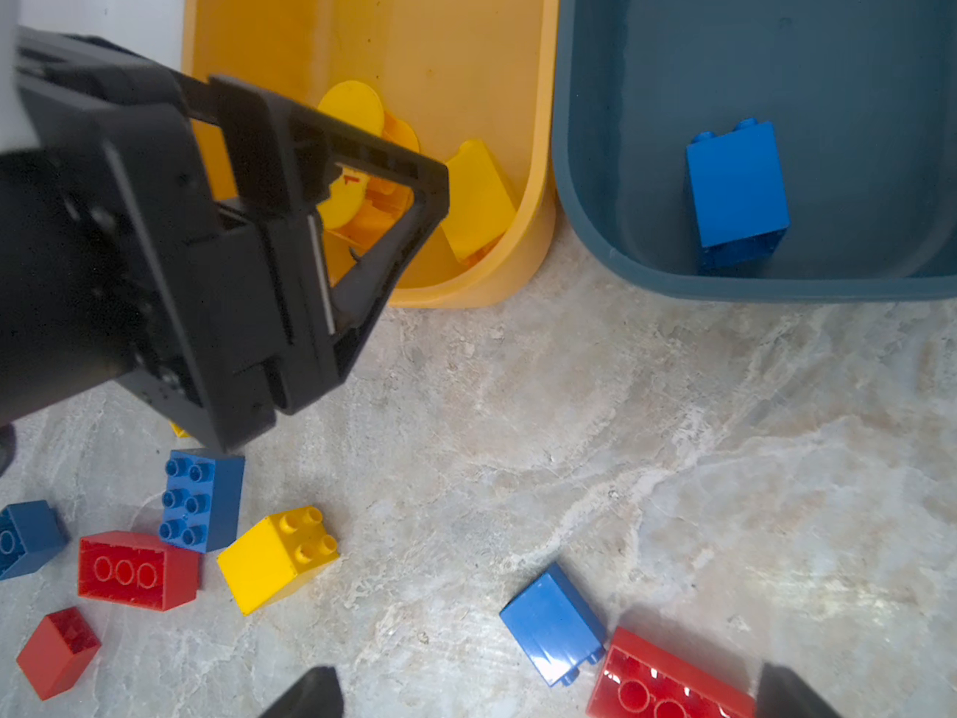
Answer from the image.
In the camera's image, would moving the blue brick seen at (x=200, y=493) straight to the left head it toward the long red lego seen at (x=657, y=699)?
(1) yes (2) no
-> 2
If the photo were mistakenly rotated 180 degrees and then flipped left-to-right, which side of centre would the blue brick seen at (x=200, y=493) be on, right or left?
(1) right (2) left
-> 2
If this photo were rotated 180 degrees, which would then sit nearer the top edge, the blue lego seen at (x=735, y=165) or the blue brick seen at (x=200, y=493)?
(1) the blue lego (2) the blue brick
-> 2
